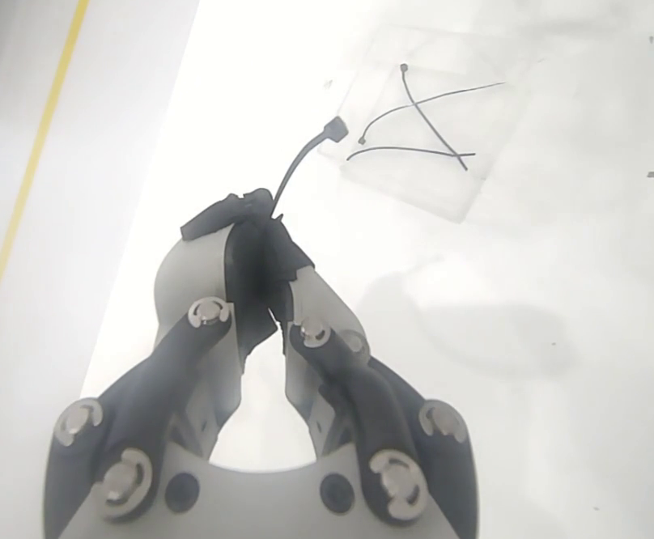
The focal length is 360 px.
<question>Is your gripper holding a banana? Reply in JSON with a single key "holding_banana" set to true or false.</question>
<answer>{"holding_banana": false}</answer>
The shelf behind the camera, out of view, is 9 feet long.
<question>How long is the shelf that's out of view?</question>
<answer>The shelf is 9 feet long.</answer>
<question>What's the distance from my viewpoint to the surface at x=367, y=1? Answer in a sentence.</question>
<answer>I'd estimate 282 millimetres.</answer>
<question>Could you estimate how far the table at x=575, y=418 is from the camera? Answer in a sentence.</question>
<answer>The camera is 224 millimetres from the table at x=575, y=418.</answer>
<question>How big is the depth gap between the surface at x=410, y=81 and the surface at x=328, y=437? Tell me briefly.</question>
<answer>by 180 millimetres</answer>
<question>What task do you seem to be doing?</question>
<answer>Picking and placing cable ties</answer>
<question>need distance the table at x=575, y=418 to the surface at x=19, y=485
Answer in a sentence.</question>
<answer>I get 2078 millimetres.</answer>
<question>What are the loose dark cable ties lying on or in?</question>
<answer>A clear plastic tray or bag</answer>
